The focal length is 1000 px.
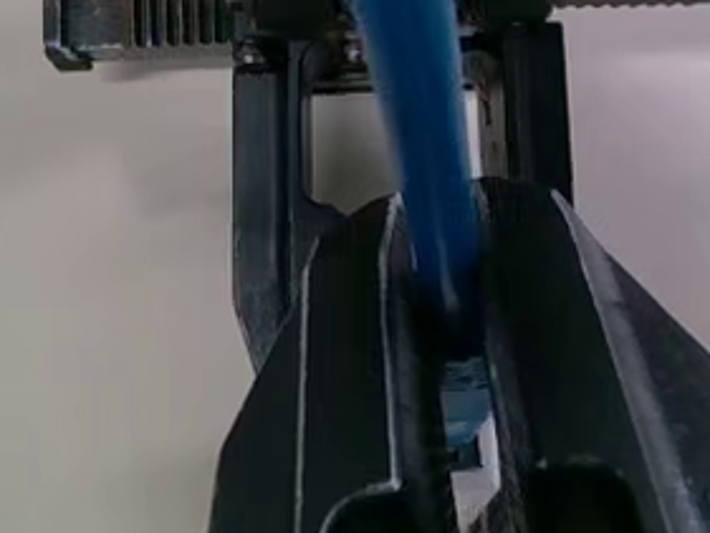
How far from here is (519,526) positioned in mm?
69

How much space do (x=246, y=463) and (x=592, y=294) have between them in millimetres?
28

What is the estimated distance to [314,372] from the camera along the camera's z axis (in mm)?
74

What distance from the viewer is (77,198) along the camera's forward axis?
7.29 inches

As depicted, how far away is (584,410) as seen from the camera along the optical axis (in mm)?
67

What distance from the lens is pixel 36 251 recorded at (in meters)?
0.183

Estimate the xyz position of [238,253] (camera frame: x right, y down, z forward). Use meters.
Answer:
(-0.016, -0.002, 0.137)

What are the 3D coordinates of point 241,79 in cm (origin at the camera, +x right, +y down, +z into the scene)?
(-1.6, -2.6, 13.9)

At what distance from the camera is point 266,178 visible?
13.7 centimetres

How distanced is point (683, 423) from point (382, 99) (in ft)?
0.096

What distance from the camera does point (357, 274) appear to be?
0.081 m

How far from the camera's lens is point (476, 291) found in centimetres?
7.9

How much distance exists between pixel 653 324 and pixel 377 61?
28 mm

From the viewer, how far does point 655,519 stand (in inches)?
2.43

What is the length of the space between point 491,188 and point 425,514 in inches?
1.19

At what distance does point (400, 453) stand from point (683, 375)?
2.0cm

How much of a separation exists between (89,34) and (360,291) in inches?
3.31

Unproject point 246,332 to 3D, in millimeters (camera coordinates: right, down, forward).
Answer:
(-15, 9, 137)
